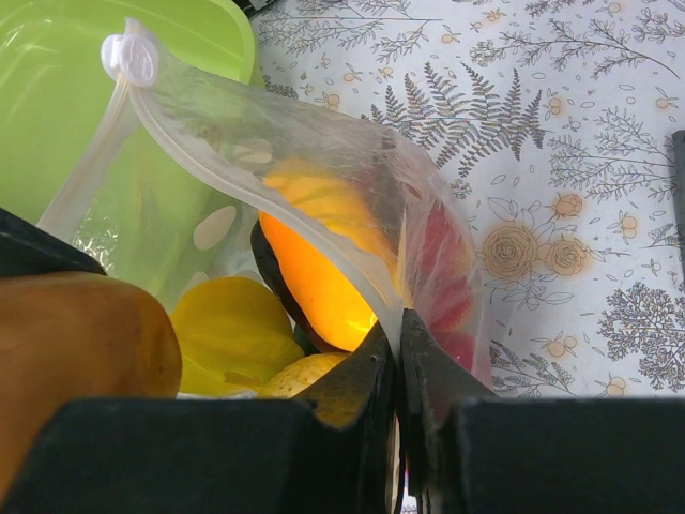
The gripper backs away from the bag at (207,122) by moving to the right.
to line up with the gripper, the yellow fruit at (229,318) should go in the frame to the right.
